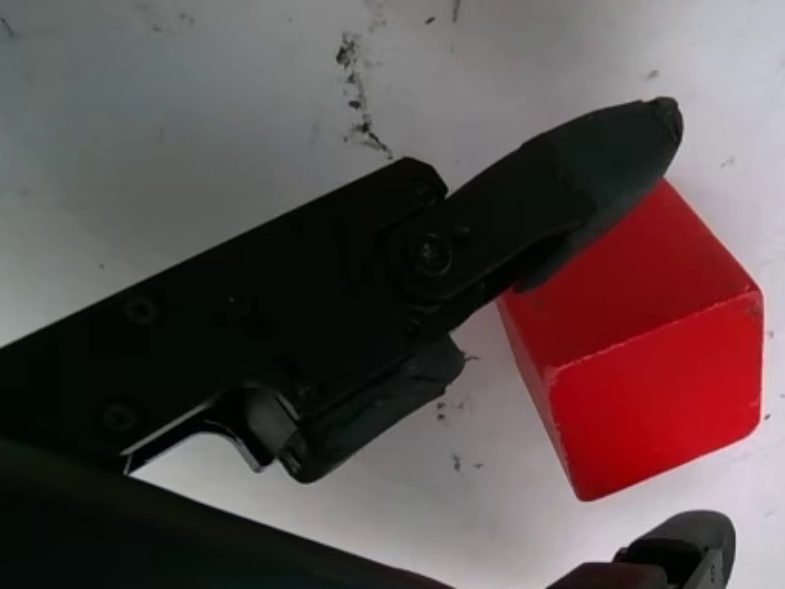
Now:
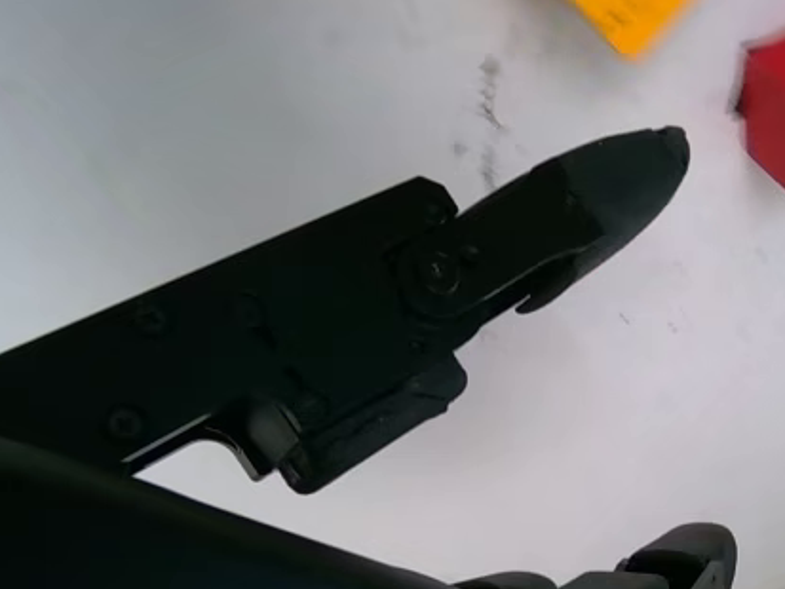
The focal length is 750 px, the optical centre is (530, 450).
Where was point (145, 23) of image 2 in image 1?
out of view
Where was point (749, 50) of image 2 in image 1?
out of view
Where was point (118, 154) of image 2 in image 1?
out of view
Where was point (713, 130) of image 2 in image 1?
out of view
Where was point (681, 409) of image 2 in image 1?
out of view
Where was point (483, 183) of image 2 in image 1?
hidden
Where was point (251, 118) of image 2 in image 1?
out of view
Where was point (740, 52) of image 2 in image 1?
out of view
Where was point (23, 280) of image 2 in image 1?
out of view
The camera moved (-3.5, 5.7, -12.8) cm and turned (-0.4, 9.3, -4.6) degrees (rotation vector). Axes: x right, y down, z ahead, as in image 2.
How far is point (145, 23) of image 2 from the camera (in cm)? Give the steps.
Match in image 1: out of view, so can't triangulate
Depth by eye ≈ 21.4 cm
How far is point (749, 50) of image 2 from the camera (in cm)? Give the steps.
Match in image 1: out of view, so can't triangulate
Depth by eye ≈ 28.7 cm
